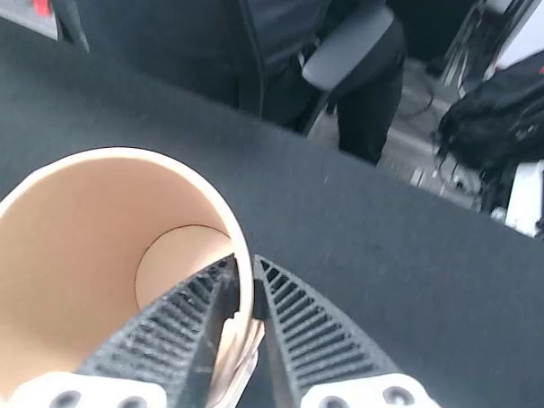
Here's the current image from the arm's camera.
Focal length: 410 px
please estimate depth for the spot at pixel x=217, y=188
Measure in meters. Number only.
0.403

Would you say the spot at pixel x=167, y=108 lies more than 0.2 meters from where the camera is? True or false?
True.

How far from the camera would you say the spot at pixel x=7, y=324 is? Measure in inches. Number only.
5.6

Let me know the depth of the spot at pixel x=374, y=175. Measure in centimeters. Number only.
41.8

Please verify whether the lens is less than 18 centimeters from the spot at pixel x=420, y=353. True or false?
False.

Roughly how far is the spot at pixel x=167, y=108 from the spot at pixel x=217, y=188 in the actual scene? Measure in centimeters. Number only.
12.0

